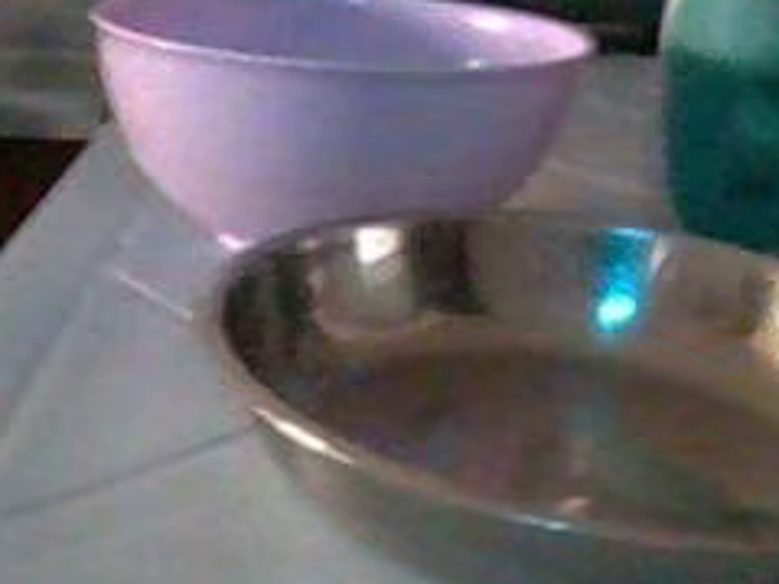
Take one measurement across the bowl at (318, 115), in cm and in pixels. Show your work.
Real size ~ 12.3 cm
Endpoints: (115, 115), (562, 115)
Size in the image = 562 - 115 = 447 px
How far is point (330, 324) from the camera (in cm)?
29.2
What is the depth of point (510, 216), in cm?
31.3
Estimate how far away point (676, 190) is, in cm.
41.1
